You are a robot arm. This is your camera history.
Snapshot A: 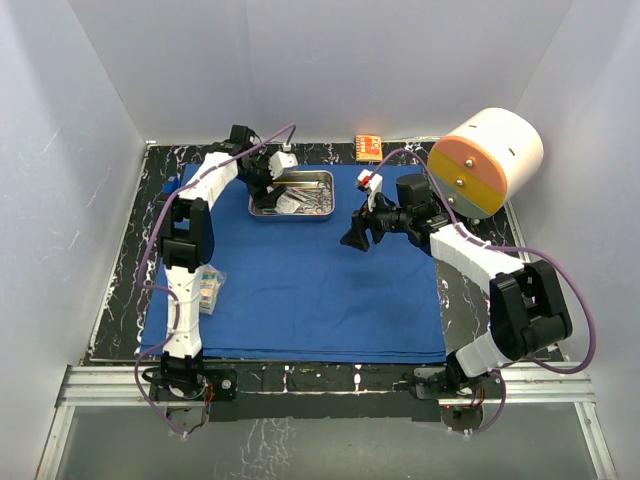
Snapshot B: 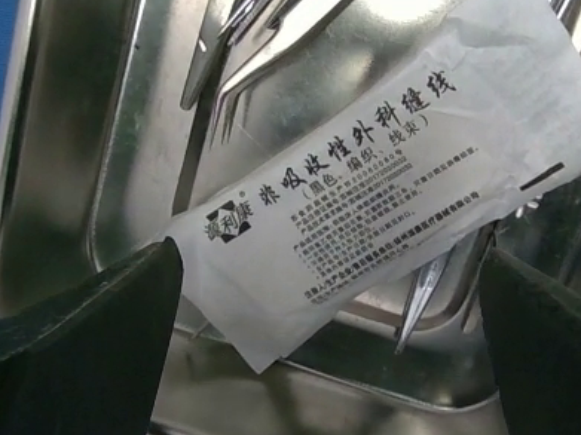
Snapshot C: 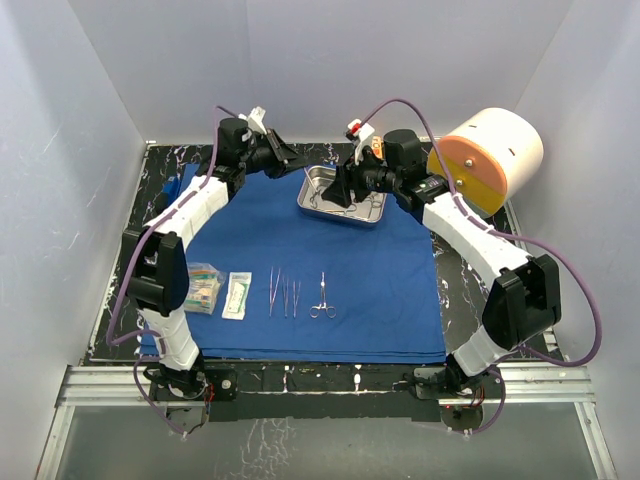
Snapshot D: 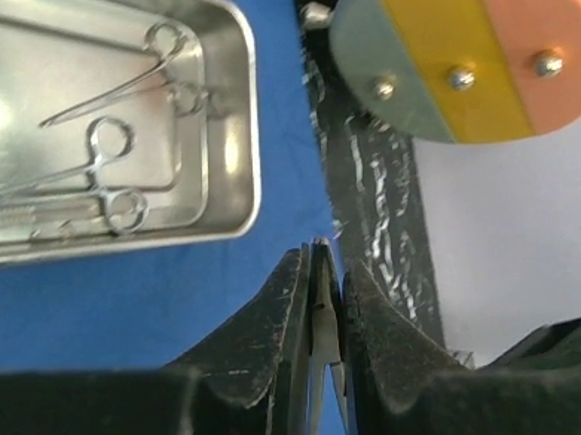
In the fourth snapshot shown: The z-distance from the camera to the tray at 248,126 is 413 millimeters.
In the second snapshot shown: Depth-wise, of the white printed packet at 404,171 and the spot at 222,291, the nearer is the white printed packet at 404,171.
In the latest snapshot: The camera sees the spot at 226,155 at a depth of 424 millimeters.
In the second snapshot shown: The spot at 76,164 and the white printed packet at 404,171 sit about 94 millimeters from each other.
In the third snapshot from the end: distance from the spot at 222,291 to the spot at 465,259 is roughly 75 millimeters
